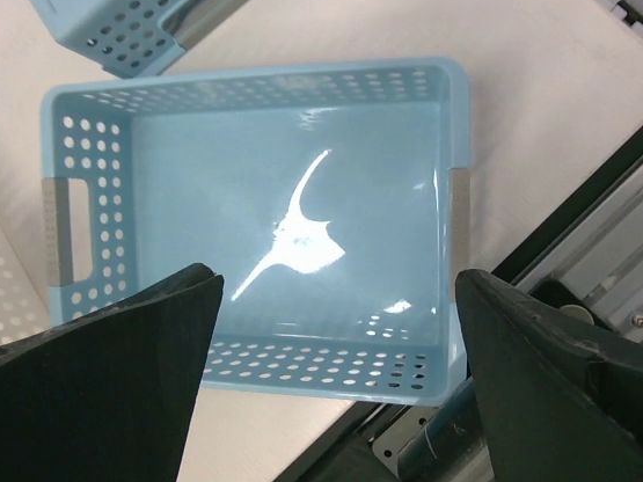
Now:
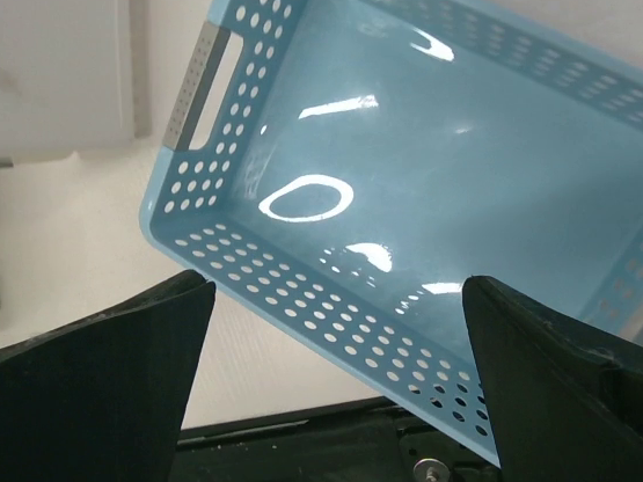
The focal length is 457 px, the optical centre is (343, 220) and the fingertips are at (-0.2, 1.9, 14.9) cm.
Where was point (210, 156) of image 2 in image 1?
[100, 281]
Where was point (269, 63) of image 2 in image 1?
[120, 190]
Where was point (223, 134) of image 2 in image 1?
[104, 260]
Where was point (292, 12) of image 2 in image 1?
[121, 146]
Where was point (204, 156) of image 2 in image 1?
[94, 283]
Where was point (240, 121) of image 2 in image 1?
[116, 244]
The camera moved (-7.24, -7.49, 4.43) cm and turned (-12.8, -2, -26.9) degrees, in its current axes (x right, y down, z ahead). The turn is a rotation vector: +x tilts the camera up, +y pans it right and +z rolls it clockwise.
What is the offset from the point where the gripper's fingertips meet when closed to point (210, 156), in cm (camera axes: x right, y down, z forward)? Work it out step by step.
In image 1: (100, 281)
Lens distortion: small
With the camera's turn undone = (100, 281) rotated by (12.8, 2, 26.9) degrees = (137, 68)
Parallax in y = 68 − 156 = -88 px
Pixels from centre = 68 − 220 = -152 px
Depth = (focal length × move down − pixels from centre × move ahead) ÷ parallax = (457 × (-7.49) − (-152) × 4.43) ÷ (-88) = (-3422.93 − (-673.36)) ÷ (-88) = -2749.57 ÷ (-88) = 31.2 cm
Right of the camera = (x − centre x) × depth ÷ focal length = (210 − 343) × 31.2 ÷ 457 = -9.1 cm
Down from the camera = (y − centre y) × depth ÷ focal length = (156 − 220) × 31.2 ÷ 457 = -4.4 cm
From the fingertips = (right, down, depth) − fingertips = (-9.1, -4.4, 31.2) − (-0.2, 1.9, 14.9) = (-8.9, -6.3, 16.3) cm
Between the fingers? no
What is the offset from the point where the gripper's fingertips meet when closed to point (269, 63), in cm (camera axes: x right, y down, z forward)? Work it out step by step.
In image 1: (120, 190)
Lens distortion: small
With the camera's turn undone = (120, 190) rotated by (12.8, 2, 26.9) degrees = (189, -12)
Parallax in x = 189 − 269 = -80 px
Pixels from centre = 189 − 343 = -154 px
Depth = (focal length × move right − pixels from centre × move ahead) ÷ parallax = (457 × (-7.24) − (-154) × 4.43) ÷ (-80) = (-3308.68 − (-682.22)) ÷ (-80) = -2626.46 ÷ (-80) = 32.8 cm
Right of the camera = (x − centre x) × depth ÷ focal length = (269 − 343) × 32.8 ÷ 457 = -5.3 cm
Down from the camera = (y − centre y) × depth ÷ focal length = (63 − 220) × 32.8 ÷ 457 = -11.3 cm
From the fingertips = (right, down, depth) − fingertips = (-5.3, -11.3, 32.8) − (-0.2, 1.9, 14.9) = (-5.1, -13.2, 17.9) cm
Between the fingers? no
